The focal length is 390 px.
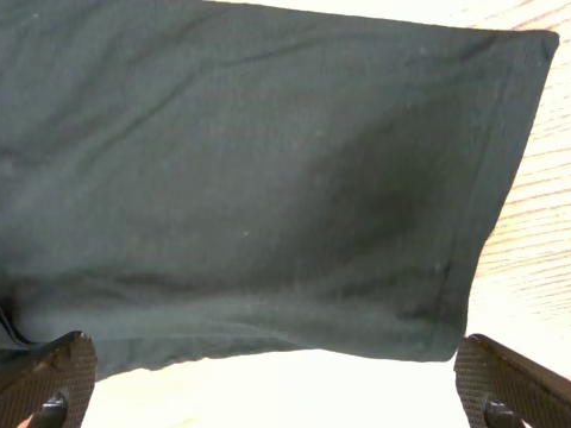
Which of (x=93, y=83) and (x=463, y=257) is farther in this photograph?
(x=93, y=83)

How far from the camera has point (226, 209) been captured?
0.30 meters

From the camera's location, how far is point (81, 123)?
0.31m

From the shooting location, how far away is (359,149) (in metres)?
0.27

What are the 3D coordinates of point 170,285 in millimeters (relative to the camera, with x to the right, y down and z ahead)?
(-99, 62, 329)

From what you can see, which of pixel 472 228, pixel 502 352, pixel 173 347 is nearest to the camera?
pixel 502 352

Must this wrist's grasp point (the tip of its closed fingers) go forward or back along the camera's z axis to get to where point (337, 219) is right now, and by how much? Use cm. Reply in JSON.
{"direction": "forward", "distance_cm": 18.8}

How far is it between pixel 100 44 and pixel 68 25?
0.03 metres

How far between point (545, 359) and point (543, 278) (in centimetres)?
6.2

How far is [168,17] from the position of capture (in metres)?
0.27

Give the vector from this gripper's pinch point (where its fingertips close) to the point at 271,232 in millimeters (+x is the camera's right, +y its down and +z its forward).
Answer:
(-8, -20, 203)

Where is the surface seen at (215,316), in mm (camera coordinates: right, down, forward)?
(-59, 87, 325)

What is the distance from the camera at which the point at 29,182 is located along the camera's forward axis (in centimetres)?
33.8

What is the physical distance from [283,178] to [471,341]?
207mm

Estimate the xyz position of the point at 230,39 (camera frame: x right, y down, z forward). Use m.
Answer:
(-0.039, -0.122, 0.269)

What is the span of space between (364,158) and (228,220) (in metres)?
0.11

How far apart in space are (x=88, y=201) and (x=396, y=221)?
0.837 ft

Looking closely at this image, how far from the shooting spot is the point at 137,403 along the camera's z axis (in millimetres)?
374

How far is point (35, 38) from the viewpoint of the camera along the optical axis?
0.989ft

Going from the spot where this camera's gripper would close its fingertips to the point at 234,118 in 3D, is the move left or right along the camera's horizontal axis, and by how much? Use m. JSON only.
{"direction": "left", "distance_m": 0.034}

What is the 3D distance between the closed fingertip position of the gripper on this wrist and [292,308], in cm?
21.8

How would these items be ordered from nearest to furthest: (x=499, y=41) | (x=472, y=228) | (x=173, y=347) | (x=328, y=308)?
(x=499, y=41) < (x=472, y=228) < (x=328, y=308) < (x=173, y=347)

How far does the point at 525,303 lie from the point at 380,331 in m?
0.10

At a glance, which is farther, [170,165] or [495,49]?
[170,165]

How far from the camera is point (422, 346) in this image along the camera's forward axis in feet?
0.90

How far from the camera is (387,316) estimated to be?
0.28 metres

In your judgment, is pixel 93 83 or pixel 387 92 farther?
pixel 93 83
